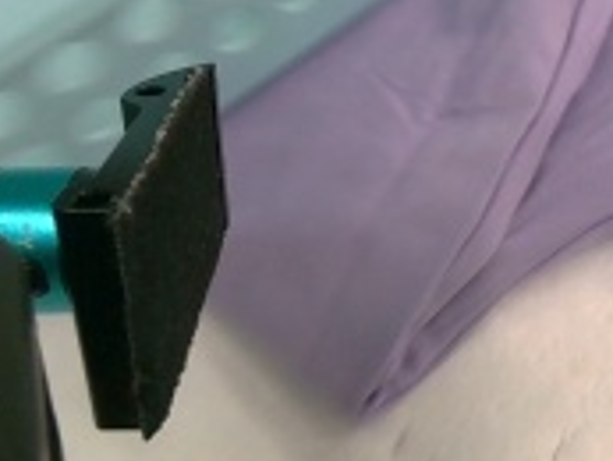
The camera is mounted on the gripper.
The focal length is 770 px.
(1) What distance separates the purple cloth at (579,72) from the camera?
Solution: The purple cloth at (579,72) sits about 16.4 cm away.
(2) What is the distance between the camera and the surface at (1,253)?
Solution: 7.5 cm.
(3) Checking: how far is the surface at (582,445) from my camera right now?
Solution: 14.0 cm, roughly.
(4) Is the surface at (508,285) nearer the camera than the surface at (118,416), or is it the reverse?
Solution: That would be the surface at (118,416).
